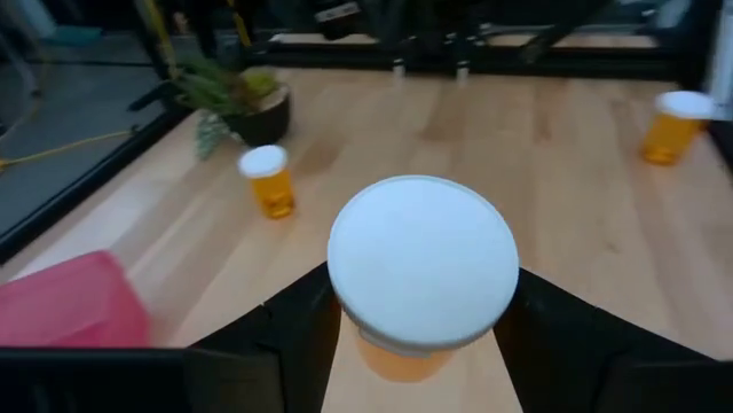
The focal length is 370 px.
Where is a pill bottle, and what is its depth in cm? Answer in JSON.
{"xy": [422, 273], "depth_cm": 7.9}
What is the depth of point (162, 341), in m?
0.30
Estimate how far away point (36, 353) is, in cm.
3.6
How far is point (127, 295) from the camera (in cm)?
29.6
